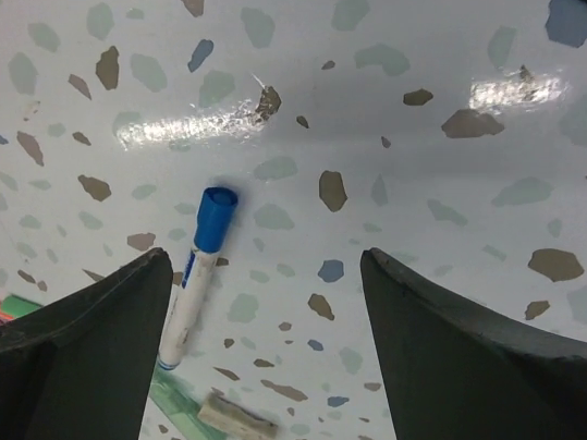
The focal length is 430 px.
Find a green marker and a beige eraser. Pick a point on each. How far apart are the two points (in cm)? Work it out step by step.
Green marker: pixel (190, 415), depth ≈ 30.8 cm
Beige eraser: pixel (236, 422), depth ≈ 29.2 cm
Difference in the image plane ≈ 3.5 cm
Depth difference = 30.8 − 29.2 = 1.6 cm
Total distance = √(difference in the image plane² + depth difference²) = √(3.5² + 1.6²) = 3.8 cm
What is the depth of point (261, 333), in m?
0.253
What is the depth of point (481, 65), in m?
0.149
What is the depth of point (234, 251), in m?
0.226
